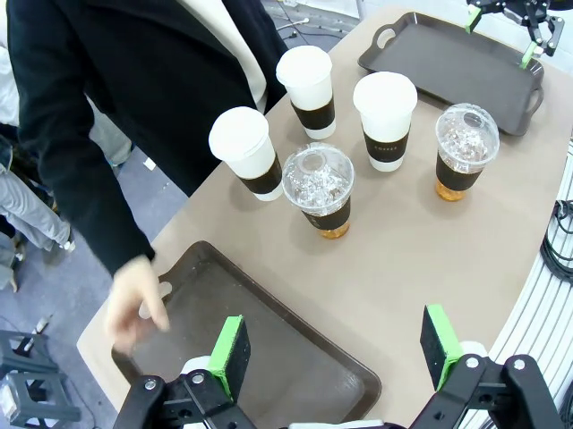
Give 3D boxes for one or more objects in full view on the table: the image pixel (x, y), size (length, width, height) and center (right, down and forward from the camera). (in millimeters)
- clear plastic cup: [467, 136]; [90, 87, 157]; [258, -77, 434] mm
- clear plastic cup: [319, 179]; [88, 75, 168]; [57, -16, 455] mm
- white paper cup: [385, 102]; [85, 76, 168]; [155, -135, 485] mm
- white paper cup: [304, 71]; [82, 75, 168]; [47, -205, 549] mm

